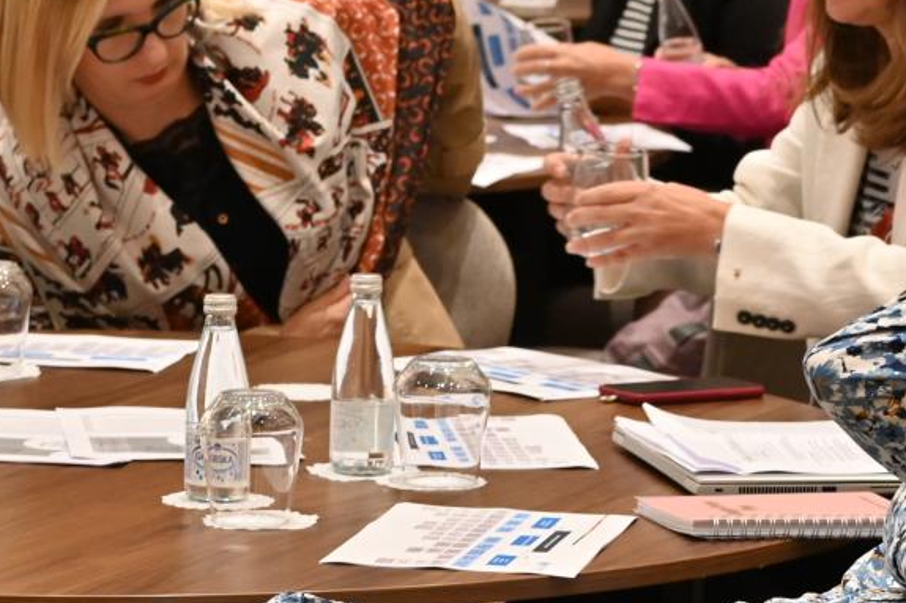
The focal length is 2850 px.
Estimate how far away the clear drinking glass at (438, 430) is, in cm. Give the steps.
Opposite edges: (438, 351), (438, 491)
True span ≈ 15.9 cm
Span in pixels = 491 − 351 = 140 px
Depth = focal length × true span ÷ span in pixels = 2850 × 15.9 ÷ 140 = 323.7 cm
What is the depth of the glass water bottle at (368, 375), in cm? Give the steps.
Opposite edges: (364, 273), (363, 478)
True span ≈ 22.6 cm
Span in pixels = √((364 − 363)² + (478 − 273)²) = 205 px
Depth = focal length × true span ÷ span in pixels = 2850 × 22.6 ÷ 205 = 314.2 cm
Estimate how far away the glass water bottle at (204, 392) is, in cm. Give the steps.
Opposite edges: (233, 295), (192, 507)
True span ≈ 23.0 cm
Span in pixels = √((233 − 192)² + (507 − 295)²) = 216 px
Depth = focal length × true span ÷ span in pixels = 2850 × 23.0 ÷ 216 = 303.5 cm
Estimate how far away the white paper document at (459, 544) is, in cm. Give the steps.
Opposite edges: (323, 561), (634, 519)
True span ≈ 31.2 cm
Span in pixels = √((634 − 323)² + (561 − 519)²) = 314 px
Depth = focal length × true span ÷ span in pixels = 2850 × 31.2 ÷ 314 = 283.2 cm
